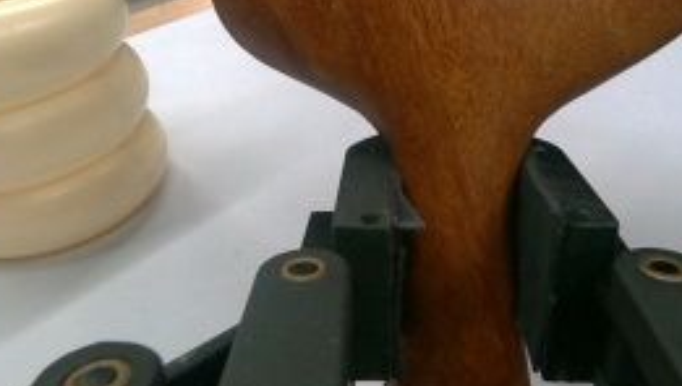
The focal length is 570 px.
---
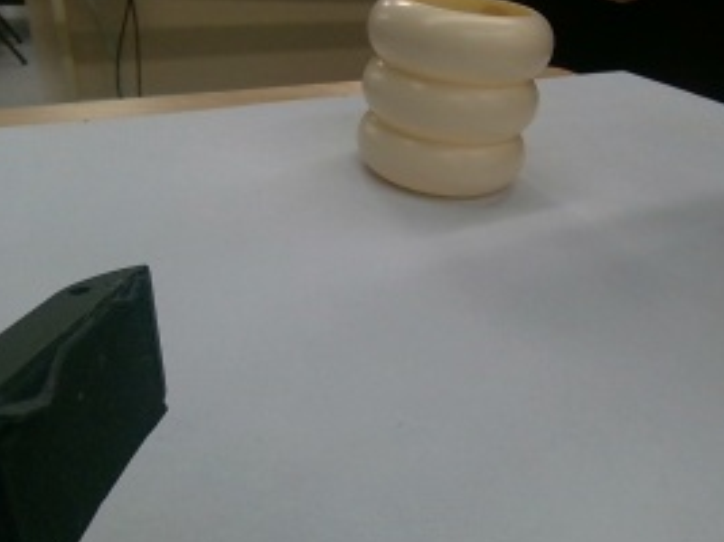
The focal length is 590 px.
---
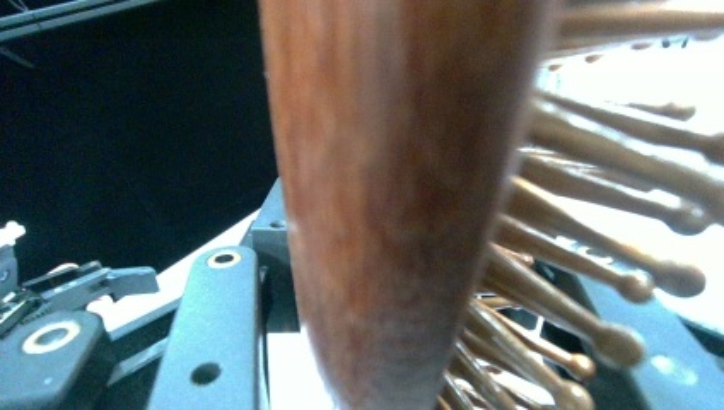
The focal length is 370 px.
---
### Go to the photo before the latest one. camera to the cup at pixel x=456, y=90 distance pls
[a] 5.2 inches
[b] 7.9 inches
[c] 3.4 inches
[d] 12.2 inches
d

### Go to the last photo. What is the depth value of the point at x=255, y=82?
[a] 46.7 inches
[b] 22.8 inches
a

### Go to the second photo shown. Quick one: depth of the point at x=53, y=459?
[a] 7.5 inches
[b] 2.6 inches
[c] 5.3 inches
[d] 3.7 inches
b

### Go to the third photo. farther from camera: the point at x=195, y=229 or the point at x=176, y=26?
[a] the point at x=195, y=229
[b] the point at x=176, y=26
a

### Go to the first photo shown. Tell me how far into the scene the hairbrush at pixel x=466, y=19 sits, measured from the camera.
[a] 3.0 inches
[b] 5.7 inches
a

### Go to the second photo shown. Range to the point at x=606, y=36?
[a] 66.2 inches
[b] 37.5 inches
b

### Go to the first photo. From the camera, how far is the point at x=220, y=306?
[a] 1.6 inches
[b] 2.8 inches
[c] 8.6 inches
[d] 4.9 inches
c

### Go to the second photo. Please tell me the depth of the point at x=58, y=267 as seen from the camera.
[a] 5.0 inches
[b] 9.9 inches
b

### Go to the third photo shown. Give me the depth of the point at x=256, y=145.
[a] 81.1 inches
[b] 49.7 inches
b

